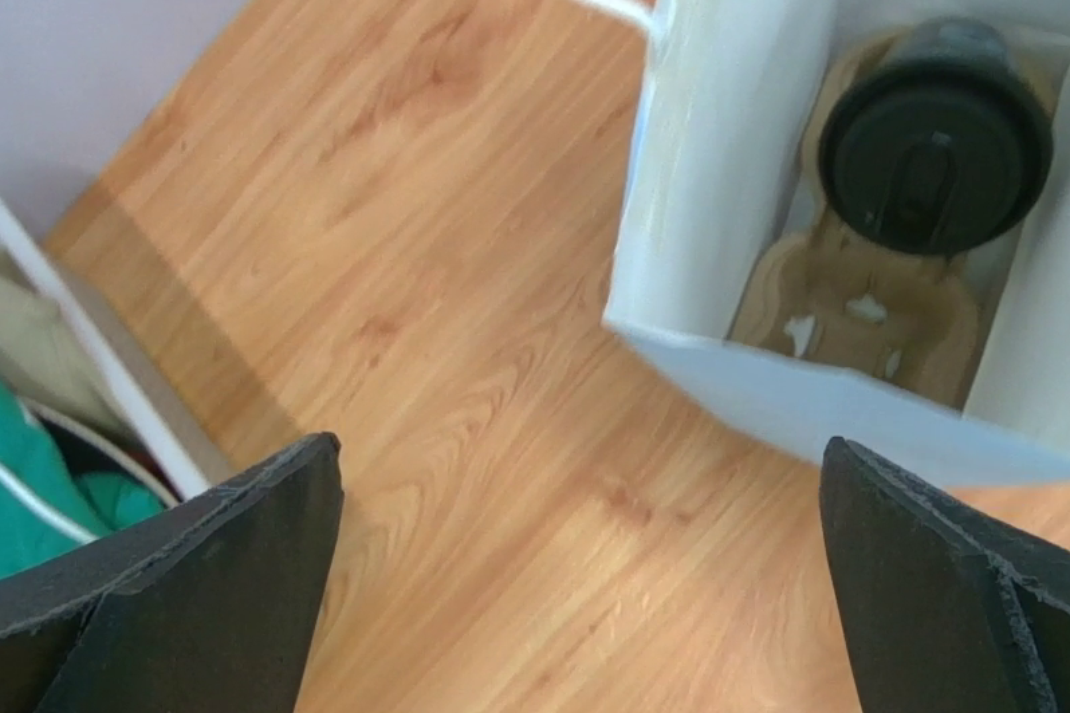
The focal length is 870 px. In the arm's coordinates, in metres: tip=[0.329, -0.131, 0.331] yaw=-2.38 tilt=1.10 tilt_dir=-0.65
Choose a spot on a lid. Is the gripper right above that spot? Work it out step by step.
Lid: pixel (937, 140)
Where the gripper would land: (760, 511)
Offset right in the picture ≈ 0.084 m
Offset up in the picture ≈ 0.141 m
Picture right, in the arm's axes = (cos(yaw), sin(yaw)) = (cos(-2.38), sin(-2.38)) = (-0.724, -0.690)
Picture up, in the arm's axes = (-sin(yaw), cos(yaw)) = (0.690, -0.724)
Move = offset right × picture right + offset up × picture up = 0.084 × (-0.724, -0.690) + 0.141 × (0.690, -0.724) = (0.036, -0.160) m
New position = tip + move = (0.329, -0.131) + (0.036, -0.160) = (0.365, -0.291) m
Distance to move = √(0.036² + (-0.160)²) = 0.164 m
Lined up (within 0.02 m)? 0.164 ≥ 0.02, so no
